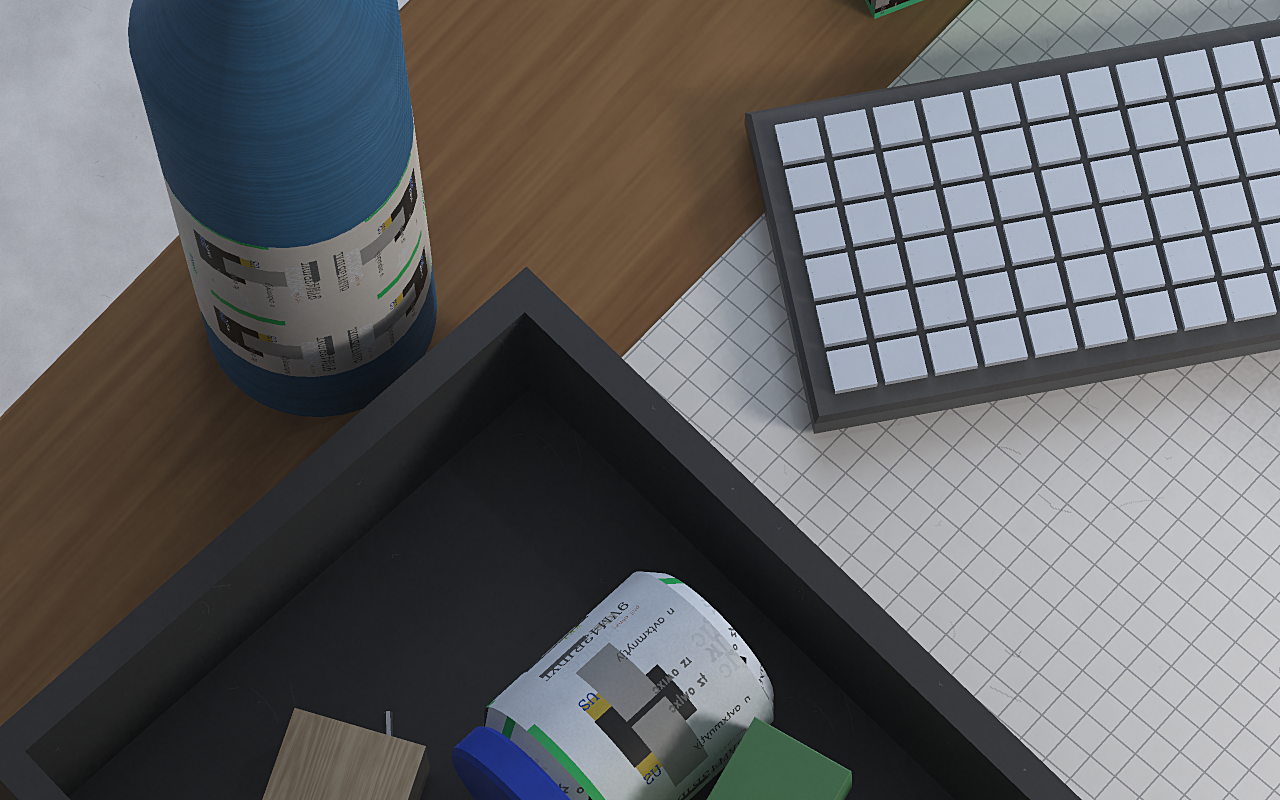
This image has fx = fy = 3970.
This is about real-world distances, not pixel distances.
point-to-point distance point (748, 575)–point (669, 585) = 5 centimeters
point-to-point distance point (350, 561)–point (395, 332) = 9 centimeters
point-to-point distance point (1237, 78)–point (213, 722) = 46 centimeters
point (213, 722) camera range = 143 centimeters
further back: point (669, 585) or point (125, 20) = point (125, 20)
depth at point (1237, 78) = 151 centimeters
